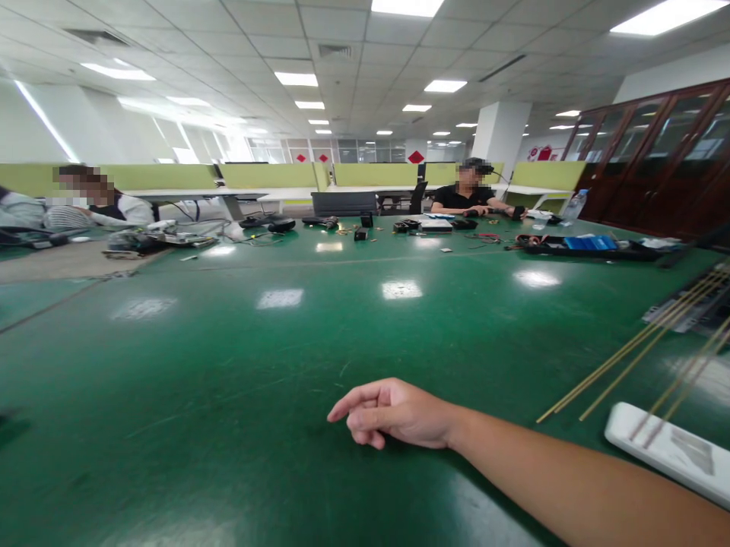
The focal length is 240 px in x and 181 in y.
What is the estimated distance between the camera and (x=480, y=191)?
160.7 centimetres

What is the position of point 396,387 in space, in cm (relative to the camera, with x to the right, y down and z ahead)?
(3.8, 17.8, 27.3)

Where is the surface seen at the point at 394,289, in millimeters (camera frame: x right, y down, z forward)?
(80, 57, 626)

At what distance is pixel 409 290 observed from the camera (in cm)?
61.5

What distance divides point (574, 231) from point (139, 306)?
174.8 cm

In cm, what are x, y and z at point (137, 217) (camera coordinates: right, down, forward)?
(-158.1, -52.1, 183.1)

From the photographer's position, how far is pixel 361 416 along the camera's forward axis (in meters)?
0.22

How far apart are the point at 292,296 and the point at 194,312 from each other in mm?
212

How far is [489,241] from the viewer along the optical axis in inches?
38.04

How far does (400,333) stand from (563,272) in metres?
0.59

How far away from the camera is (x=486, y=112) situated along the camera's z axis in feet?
14.94

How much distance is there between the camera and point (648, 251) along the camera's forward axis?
2.415 feet

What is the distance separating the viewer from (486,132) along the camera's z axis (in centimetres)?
489.8

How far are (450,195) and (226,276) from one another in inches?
65.13

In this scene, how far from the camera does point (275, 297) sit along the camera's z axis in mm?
611

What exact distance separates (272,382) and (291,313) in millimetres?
203

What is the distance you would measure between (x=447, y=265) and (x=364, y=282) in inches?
11.84

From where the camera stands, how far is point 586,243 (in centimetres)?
78.0
